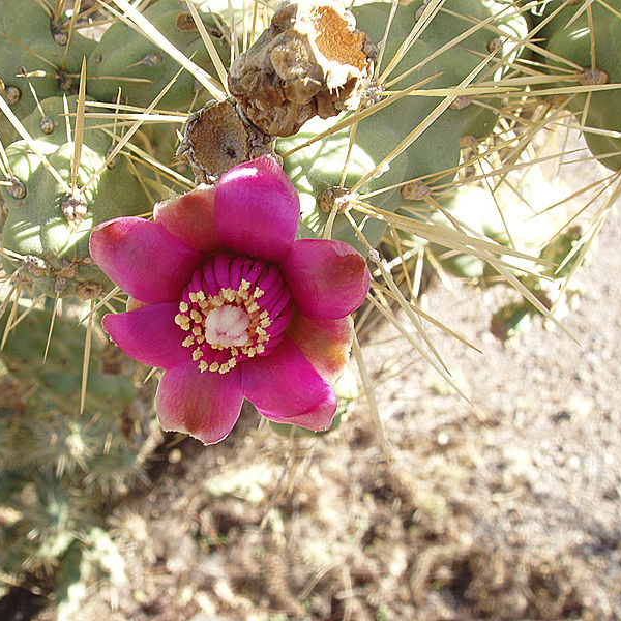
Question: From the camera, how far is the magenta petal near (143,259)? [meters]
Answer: It's about 0.197 m away.

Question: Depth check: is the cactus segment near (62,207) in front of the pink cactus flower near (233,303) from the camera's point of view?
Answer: No

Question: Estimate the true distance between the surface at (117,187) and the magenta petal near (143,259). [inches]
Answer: Close to 2.1 in.

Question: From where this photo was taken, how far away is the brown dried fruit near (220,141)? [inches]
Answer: I'd say 8.2 in.

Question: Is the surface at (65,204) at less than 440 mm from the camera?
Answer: Yes

